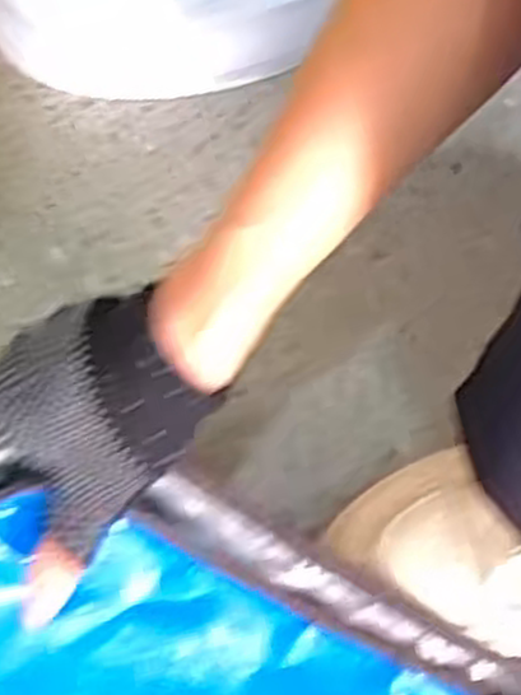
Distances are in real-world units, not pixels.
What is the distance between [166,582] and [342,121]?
0.21 meters

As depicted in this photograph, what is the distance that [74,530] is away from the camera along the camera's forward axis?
0.38 metres

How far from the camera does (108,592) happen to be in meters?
0.43

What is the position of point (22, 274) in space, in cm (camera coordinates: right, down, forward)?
(-13.6, -4.2, 55.6)

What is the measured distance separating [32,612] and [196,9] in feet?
1.22

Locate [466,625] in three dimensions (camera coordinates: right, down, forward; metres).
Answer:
(0.086, 0.116, 0.434)

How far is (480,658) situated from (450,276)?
0.23 meters

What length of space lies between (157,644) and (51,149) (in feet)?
1.02

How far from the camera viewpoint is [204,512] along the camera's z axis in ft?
1.42

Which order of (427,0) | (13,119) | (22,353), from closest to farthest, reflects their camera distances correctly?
(427,0) < (22,353) < (13,119)

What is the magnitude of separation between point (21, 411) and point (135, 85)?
0.31 meters

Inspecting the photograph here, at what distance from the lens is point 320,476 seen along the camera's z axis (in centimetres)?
51.8

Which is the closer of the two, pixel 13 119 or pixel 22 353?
pixel 22 353

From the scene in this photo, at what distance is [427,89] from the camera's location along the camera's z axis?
0.36 meters

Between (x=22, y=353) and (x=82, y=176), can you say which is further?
(x=82, y=176)

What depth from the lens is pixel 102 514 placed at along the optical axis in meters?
0.38

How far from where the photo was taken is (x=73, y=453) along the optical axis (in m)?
0.38

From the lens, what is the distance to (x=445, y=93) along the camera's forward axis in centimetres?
35.9

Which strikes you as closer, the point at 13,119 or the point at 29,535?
the point at 29,535

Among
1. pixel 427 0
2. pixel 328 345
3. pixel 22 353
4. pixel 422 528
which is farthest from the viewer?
pixel 328 345

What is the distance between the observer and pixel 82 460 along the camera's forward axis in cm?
37.5

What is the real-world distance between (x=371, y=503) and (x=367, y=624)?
6.0 centimetres

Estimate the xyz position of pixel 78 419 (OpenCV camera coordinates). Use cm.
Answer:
(-6.9, 2.7, 37.1)
